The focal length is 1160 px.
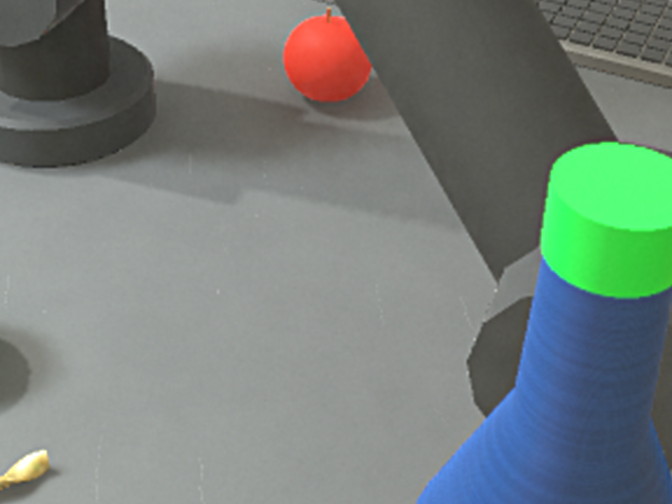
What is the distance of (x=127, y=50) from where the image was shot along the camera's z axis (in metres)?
0.808

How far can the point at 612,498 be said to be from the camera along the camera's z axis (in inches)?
10.18

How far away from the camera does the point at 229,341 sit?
2.073 ft

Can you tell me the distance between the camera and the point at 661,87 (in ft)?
2.805
